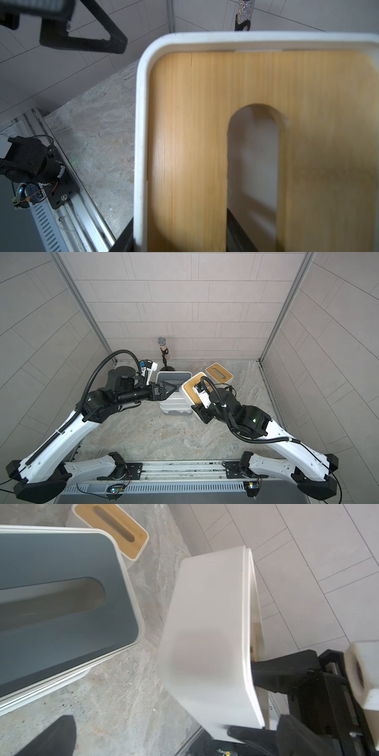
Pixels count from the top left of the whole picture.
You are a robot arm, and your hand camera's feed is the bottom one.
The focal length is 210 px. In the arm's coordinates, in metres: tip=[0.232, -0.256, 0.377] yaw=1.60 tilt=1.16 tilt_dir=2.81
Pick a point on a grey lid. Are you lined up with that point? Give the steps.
Grey lid: pixel (12, 564)
Spot straight below the gripper: (33, 738)
Offset right in the image ~ -0.088 m
Offset up in the image ~ 0.106 m
Image right, in the arm's axes = (cos(yaw), sin(yaw)) = (cos(1.60), sin(1.60)) = (-0.029, 1.000)
Image up, in the arm's axes = (-sin(yaw), cos(yaw)) = (-1.000, -0.029)
Move = offset right * image right + offset up * image up = -0.088 * (-0.029, 1.000) + 0.106 * (-1.000, -0.029) = (-0.103, -0.091) m
Target = tip + move = (0.232, -0.256) + (-0.103, -0.091) = (0.129, -0.347) m
Length of the move = sqrt((-0.103)**2 + (-0.091)**2) = 0.137 m
Lined up (within 0.02 m)? 0.137 >= 0.02, so no
